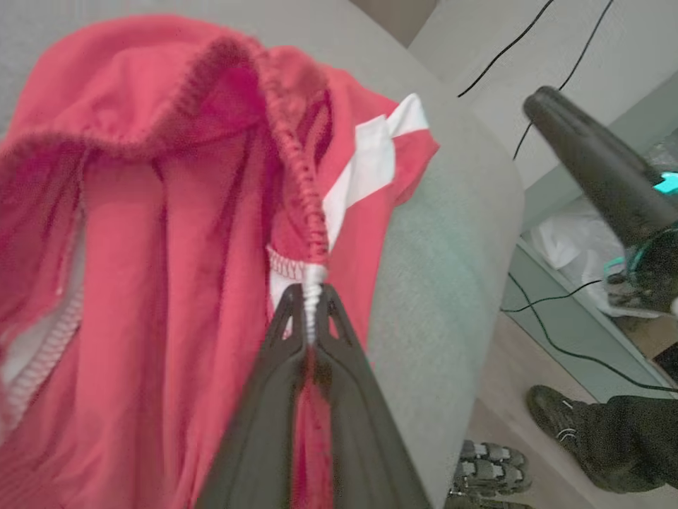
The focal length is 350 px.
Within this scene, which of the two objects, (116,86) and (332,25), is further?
(332,25)

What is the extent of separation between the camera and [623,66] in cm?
77.0

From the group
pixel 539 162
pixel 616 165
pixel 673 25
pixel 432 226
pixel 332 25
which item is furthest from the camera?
pixel 539 162

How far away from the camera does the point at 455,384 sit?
21.5 cm

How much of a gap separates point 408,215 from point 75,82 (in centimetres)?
21.6

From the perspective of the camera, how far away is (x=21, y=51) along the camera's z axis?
0.15m

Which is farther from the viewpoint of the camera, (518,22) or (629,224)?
(518,22)

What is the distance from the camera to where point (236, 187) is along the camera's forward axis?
0.440ft

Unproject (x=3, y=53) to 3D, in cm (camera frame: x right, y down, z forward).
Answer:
(-15.3, -9.3, 14.1)

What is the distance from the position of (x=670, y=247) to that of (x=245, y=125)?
17.8 cm

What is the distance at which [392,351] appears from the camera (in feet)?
0.64

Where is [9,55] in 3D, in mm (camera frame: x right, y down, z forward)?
(-150, -92, 142)

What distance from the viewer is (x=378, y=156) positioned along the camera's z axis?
0.622 feet

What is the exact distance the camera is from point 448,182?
34.4 cm

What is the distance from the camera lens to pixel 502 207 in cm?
38.7

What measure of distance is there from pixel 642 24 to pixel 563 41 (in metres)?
0.14
